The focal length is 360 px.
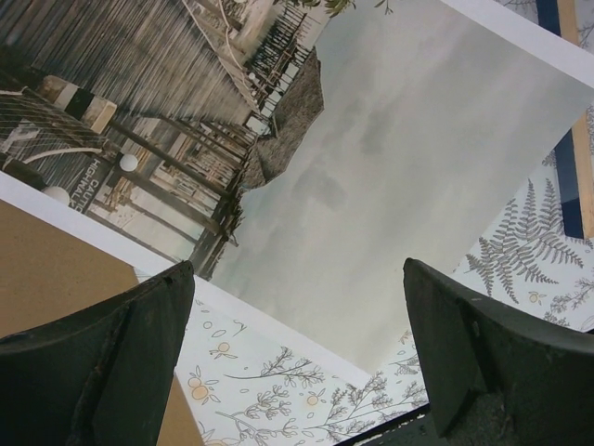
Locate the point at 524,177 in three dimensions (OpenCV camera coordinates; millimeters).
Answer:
(193, -40, 314)

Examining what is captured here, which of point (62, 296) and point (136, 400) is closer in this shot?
point (136, 400)

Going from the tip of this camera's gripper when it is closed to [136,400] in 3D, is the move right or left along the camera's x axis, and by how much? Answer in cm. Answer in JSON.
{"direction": "left", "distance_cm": 4.3}

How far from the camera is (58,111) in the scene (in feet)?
0.818

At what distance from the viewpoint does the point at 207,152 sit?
0.269m

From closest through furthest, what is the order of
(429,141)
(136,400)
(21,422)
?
(21,422)
(136,400)
(429,141)

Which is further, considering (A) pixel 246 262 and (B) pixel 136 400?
(A) pixel 246 262

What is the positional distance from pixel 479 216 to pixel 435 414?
234mm

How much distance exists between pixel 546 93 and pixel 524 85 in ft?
0.072

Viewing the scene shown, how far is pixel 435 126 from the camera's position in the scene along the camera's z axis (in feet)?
0.967

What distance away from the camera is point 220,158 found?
0.272 m

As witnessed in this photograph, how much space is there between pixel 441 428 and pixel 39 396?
0.106 m

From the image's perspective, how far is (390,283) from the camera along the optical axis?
30.6cm

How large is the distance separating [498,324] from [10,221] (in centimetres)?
30.3

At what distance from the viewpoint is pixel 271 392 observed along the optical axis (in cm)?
30.1

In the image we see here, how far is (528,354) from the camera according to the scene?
0.069 metres

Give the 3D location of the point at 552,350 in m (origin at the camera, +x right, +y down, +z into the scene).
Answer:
(0.044, 0.022, 0.063)

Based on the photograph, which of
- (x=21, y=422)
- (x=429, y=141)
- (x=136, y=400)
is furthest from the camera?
(x=429, y=141)

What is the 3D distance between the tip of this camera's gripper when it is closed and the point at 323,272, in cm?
14.9

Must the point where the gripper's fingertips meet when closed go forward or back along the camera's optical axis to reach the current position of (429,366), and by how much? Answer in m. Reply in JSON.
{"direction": "back", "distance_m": 0.028}

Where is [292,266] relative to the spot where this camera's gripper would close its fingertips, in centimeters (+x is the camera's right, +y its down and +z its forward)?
(-0.6, 1.4, 14.1)

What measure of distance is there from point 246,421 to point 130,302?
0.248m

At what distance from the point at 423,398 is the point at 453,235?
149mm

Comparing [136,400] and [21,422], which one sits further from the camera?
[136,400]

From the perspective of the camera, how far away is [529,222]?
0.320 meters

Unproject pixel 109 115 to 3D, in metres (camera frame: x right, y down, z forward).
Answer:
(-0.137, -0.077, 0.255)

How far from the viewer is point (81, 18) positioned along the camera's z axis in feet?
0.804
